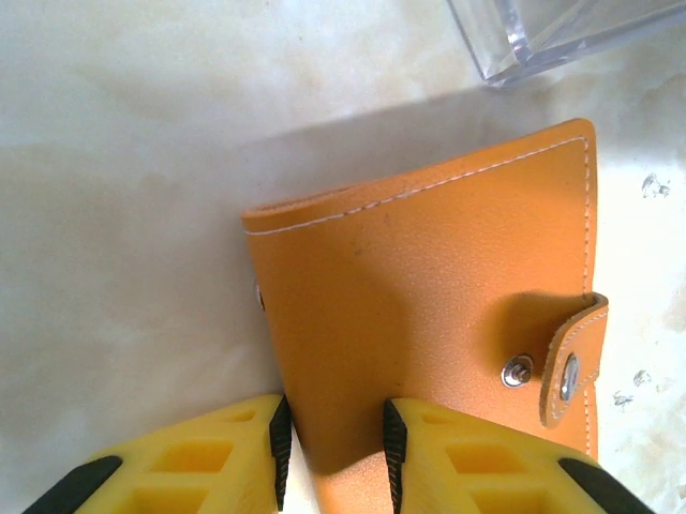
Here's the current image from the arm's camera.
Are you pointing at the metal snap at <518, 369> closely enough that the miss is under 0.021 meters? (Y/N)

N

